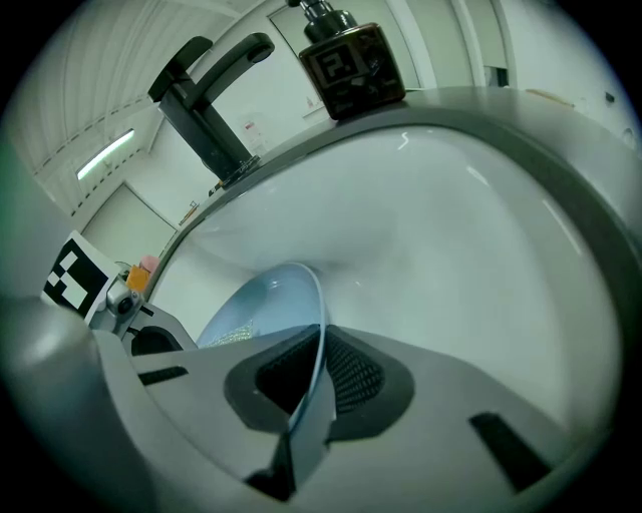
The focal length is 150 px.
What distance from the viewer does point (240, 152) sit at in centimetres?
15.5

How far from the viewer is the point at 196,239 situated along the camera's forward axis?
23.7 cm

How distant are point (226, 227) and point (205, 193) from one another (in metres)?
4.357

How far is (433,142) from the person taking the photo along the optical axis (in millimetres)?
64

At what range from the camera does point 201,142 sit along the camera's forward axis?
12.4 centimetres

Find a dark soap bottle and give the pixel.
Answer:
(352,66)

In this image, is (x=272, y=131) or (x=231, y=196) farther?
(x=272, y=131)

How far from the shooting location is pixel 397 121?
72 millimetres

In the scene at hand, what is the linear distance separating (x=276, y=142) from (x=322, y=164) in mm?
2909

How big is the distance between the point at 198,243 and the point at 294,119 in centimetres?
269.1

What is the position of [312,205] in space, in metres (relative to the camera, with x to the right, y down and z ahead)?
(-0.010, -0.046, 0.143)

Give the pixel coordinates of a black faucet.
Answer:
(206,110)

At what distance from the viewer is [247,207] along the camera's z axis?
0.165 metres

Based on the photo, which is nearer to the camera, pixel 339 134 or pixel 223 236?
pixel 339 134

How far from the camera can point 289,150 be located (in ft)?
0.370

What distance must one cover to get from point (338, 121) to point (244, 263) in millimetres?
231

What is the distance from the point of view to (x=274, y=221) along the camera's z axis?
168mm

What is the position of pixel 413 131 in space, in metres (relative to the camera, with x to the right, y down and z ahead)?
(0.056, -0.076, 0.071)

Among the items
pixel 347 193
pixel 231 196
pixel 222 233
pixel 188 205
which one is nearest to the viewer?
pixel 347 193
